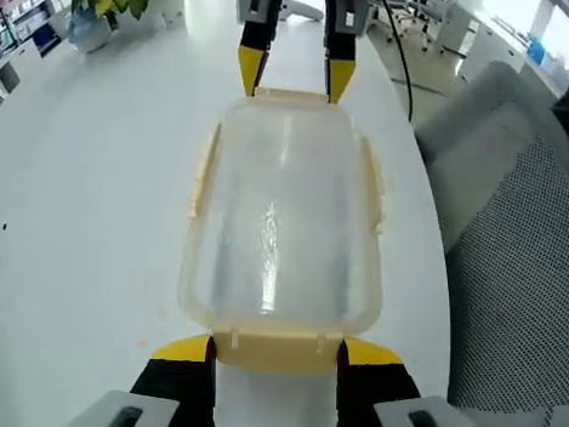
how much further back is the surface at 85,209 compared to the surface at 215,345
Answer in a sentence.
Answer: The range offset of the surface at 85,209 beyond the surface at 215,345 is 13.1 cm.
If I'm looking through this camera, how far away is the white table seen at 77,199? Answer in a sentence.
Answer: Seen from the camera, the white table seen at 77,199 lies at a depth of 24.2 cm.
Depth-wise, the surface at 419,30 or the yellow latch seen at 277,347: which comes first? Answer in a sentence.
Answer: Between the surface at 419,30 and the yellow latch seen at 277,347, the lens is nearest to the yellow latch seen at 277,347.
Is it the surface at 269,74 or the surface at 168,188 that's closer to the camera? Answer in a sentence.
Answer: Of the surface at 269,74 and the surface at 168,188, the one in front from the camera's view is the surface at 168,188.
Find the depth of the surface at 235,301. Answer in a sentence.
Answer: In camera coordinates, the surface at 235,301 has a depth of 17.0 cm.
